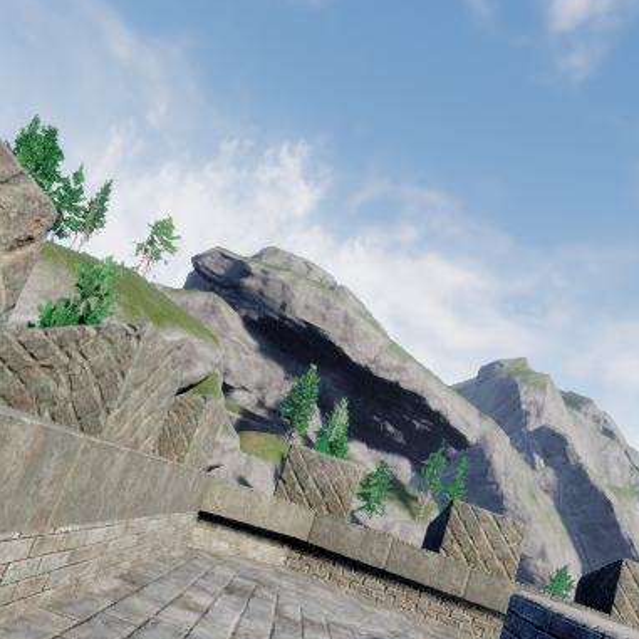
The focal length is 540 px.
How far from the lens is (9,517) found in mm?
2309

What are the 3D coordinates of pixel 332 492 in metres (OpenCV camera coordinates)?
(0.22, 3.08, 9.08)

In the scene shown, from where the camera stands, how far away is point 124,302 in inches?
1765

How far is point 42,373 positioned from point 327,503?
618 centimetres

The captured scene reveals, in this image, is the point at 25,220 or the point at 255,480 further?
the point at 255,480

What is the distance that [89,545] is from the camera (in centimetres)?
344

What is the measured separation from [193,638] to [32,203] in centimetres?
287

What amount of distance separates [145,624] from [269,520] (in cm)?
482

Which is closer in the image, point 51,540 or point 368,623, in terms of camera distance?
point 51,540

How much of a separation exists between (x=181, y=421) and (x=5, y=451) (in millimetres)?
4810

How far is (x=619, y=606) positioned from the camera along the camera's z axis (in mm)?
8666

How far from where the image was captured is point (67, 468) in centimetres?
277

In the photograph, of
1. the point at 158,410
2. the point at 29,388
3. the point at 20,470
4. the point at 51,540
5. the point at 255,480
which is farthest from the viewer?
the point at 255,480

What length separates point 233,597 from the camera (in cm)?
495

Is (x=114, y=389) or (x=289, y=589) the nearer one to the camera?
(x=114, y=389)

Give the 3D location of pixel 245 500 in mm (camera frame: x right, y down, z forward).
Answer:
(-1109, 2733, 7636)

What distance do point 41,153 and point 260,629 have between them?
57236 mm

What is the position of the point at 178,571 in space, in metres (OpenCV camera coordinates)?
(-1.48, 2.65, 5.23)

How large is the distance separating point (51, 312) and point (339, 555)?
6.33 m

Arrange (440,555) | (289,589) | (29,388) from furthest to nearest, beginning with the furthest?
(440,555), (289,589), (29,388)

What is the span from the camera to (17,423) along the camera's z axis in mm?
2191

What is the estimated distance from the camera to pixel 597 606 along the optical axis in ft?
29.5

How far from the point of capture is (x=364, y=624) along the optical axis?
600 centimetres
